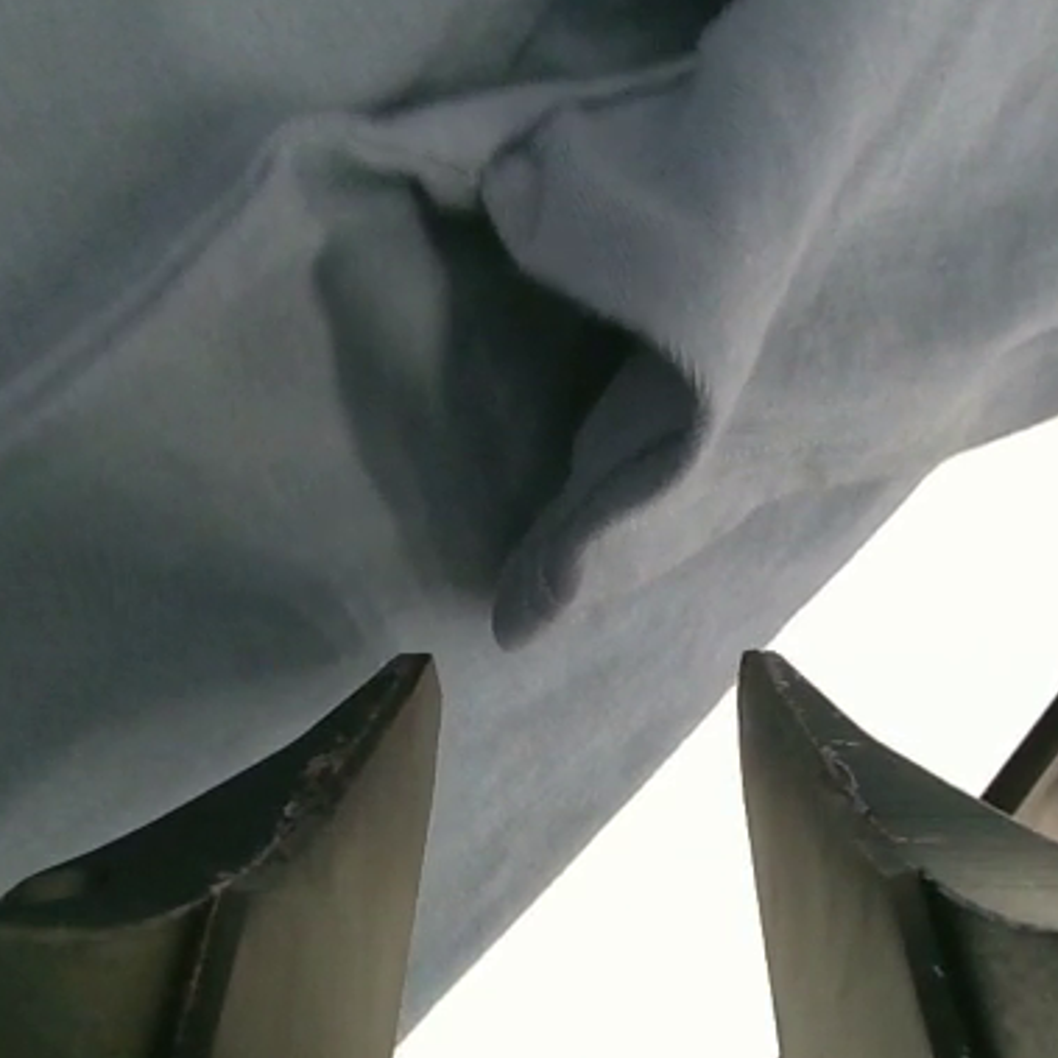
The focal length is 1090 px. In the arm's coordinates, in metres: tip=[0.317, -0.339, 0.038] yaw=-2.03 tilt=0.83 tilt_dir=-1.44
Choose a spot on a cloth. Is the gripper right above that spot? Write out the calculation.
Cloth: pixel (247, 283)
Spot straight below the gripper: (503, 619)
Error right in the picture ≈ -0.032 m
Error up in the picture ≈ 0.054 m
Picture right, in the arm's axes = (cos(yaw), sin(yaw)) = (cos(-2.03), sin(-2.03)) = (-0.443, -0.896)
Picture up, in the arm's axes = (-sin(yaw), cos(yaw)) = (0.896, -0.443)
Move = error right × picture right + error up × picture up = -0.032 × (-0.443, -0.896) + 0.054 × (0.896, -0.443) = (0.063, 0.005) m
Goal = tip + move = (0.317, -0.339) + (0.063, 0.005) = (0.380, -0.334) m
Distance to move = √(0.063² + 0.005²) = 0.063 m
Lined up (within 0.02 m)? 0.063 ≥ 0.02, so no
